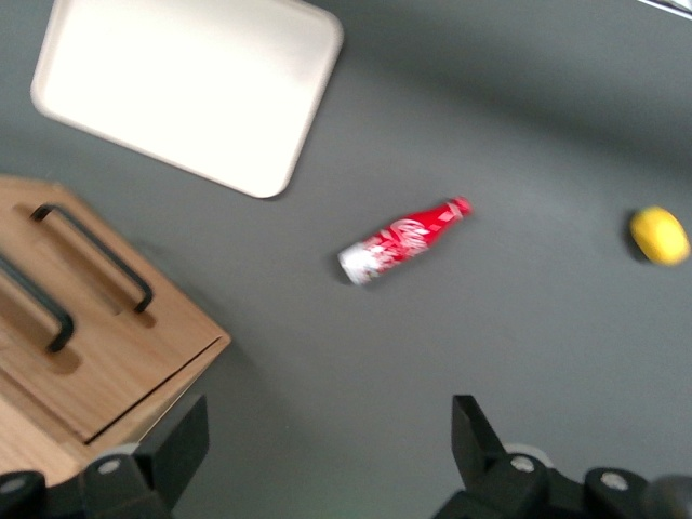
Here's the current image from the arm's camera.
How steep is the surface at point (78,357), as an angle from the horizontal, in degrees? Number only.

89

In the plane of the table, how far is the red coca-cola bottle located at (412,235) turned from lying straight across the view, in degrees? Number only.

30

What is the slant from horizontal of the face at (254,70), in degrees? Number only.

0

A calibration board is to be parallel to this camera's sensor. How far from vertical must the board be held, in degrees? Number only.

84

